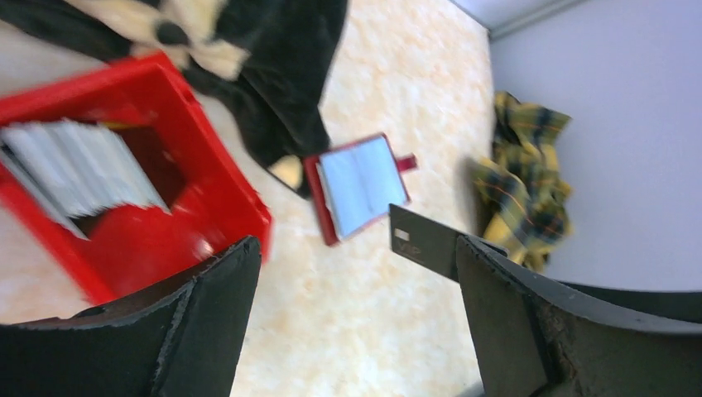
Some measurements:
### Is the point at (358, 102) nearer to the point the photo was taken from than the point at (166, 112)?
No.

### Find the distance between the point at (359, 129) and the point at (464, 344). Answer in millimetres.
388

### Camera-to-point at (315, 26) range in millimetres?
264

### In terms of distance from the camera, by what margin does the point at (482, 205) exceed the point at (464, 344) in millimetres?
96

